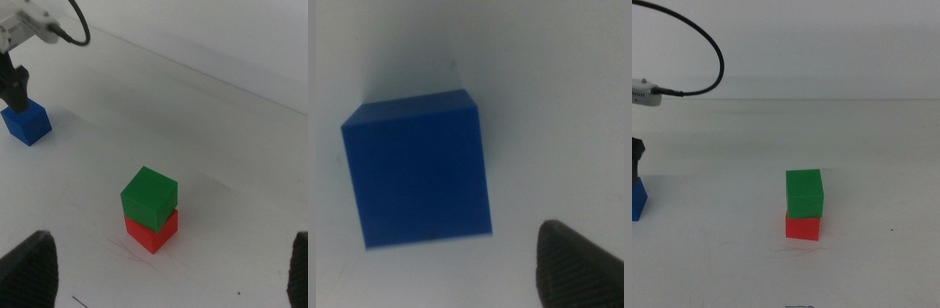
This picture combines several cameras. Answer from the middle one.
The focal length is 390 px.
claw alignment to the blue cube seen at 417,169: left 0.1 cm, then up 1.3 cm
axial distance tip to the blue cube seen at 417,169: 3.3 cm
